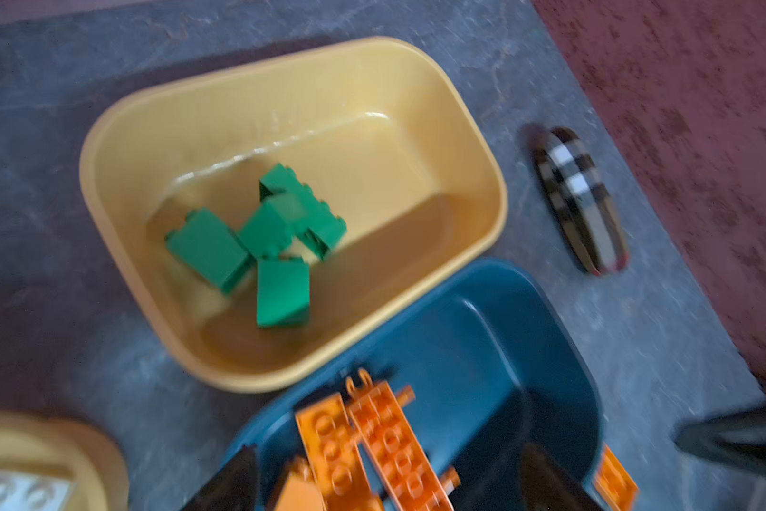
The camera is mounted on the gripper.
Identify whether the plaid case seen at 578,198 is left or right of the gripper in the image.

Right.

From the fingertips, how far forward (along the gripper axis) is the plaid case seen at 578,198? No need to be exact. Say it as you would aloud.

Ten inches.

